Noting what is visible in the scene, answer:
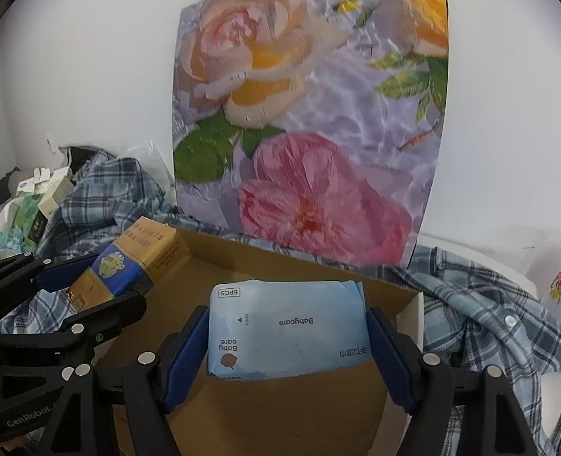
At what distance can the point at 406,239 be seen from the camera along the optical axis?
197 mm

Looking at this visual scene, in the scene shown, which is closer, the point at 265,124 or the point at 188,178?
the point at 265,124

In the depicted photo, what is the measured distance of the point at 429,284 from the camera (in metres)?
0.175

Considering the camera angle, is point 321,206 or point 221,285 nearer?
point 221,285

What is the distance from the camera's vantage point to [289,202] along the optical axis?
0.780 feet

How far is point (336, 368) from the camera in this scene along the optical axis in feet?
0.302

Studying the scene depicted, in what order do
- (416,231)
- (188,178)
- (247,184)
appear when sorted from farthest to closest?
(188,178), (247,184), (416,231)

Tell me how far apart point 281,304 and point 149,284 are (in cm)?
8.5

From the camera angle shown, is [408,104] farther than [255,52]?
No

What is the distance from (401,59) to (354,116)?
0.219ft

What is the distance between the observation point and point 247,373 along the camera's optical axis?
0.284ft

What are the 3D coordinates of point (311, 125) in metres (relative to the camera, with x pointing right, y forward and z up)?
(0.027, 0.199, 0.090)

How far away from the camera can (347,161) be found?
19.8 cm

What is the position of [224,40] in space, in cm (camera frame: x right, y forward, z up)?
(-6.1, 19.7, 20.0)

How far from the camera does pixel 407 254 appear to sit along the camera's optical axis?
200mm

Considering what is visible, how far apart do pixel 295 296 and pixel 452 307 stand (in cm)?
14.6

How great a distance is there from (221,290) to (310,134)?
0.156 meters

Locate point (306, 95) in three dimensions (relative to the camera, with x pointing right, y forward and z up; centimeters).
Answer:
(2.2, 19.0, 11.7)

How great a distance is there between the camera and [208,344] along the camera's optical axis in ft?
0.320

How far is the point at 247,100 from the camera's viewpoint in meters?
0.215

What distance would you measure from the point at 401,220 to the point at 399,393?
159 mm

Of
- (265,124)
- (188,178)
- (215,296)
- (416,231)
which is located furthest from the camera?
(188,178)

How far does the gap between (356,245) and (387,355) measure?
0.149 m
